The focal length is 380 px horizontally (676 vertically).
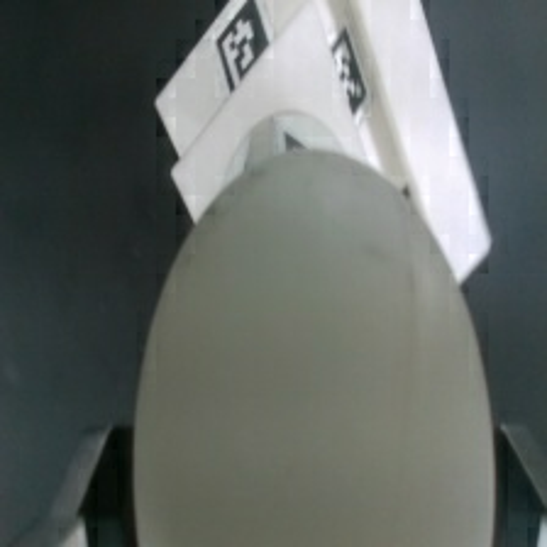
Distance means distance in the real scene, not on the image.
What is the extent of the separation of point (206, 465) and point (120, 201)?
0.507 ft

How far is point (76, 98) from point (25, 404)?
108 millimetres

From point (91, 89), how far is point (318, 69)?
0.119 meters

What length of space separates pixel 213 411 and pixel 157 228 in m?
0.148

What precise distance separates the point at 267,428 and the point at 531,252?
0.196 metres

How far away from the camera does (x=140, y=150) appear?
0.632 feet

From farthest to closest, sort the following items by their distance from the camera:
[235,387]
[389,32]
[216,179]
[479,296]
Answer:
[479,296] → [389,32] → [216,179] → [235,387]

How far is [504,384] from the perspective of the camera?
220 millimetres

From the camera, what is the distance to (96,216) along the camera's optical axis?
20.0 centimetres

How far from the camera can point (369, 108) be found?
181 millimetres

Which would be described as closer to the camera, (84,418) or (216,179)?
(216,179)

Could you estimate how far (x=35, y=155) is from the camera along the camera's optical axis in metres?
0.193

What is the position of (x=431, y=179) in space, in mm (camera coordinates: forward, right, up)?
(171, 68, 22)

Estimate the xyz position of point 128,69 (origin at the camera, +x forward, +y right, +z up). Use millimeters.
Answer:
(185, -71, 54)

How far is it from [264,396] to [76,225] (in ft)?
0.564

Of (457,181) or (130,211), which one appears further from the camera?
(130,211)

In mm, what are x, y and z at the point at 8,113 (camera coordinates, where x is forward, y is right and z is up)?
(188, -131, 43)

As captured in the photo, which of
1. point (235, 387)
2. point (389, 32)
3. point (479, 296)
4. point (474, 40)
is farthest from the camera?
point (479, 296)

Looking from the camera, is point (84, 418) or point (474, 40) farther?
point (84, 418)

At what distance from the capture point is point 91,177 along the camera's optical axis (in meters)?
0.195

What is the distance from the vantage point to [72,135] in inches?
7.52

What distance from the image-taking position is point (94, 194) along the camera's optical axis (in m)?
0.197

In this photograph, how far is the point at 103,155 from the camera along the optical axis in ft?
0.634
